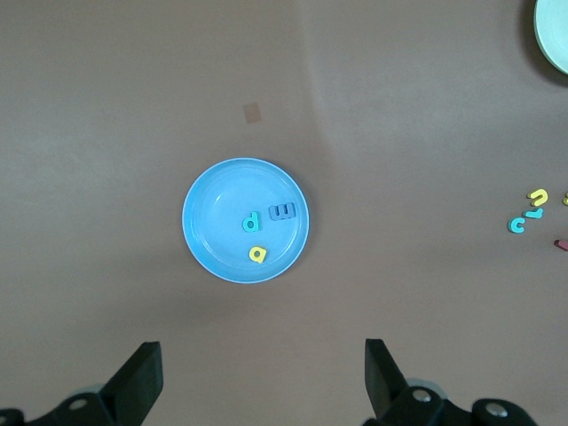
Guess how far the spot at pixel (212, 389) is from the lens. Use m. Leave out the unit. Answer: 0.598
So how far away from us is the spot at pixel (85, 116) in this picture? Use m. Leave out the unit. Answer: 0.540
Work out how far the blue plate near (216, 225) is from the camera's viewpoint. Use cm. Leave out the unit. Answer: 55.5
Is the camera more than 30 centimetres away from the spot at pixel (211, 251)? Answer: yes
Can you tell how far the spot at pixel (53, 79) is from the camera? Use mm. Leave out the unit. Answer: 533
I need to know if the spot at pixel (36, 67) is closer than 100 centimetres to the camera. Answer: yes
